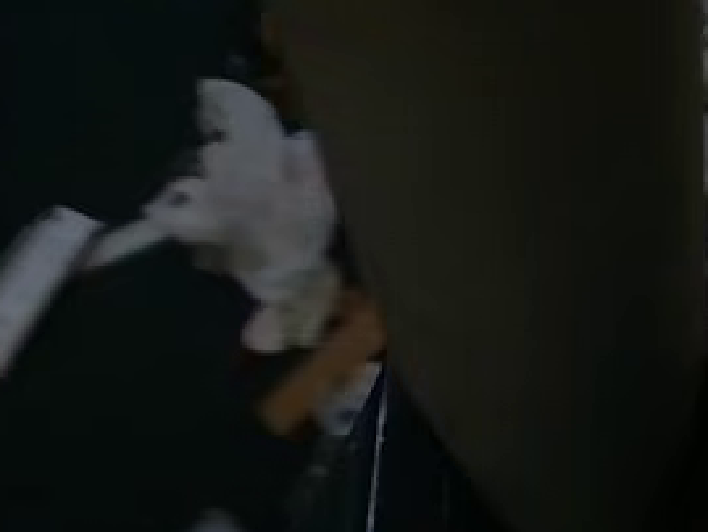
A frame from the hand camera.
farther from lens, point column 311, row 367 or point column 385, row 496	point column 311, row 367
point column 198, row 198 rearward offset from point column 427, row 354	31 inches
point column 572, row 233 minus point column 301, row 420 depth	-27 inches
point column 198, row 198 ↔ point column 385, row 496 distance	32 inches
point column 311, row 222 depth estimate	32 inches
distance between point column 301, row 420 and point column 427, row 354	27 inches
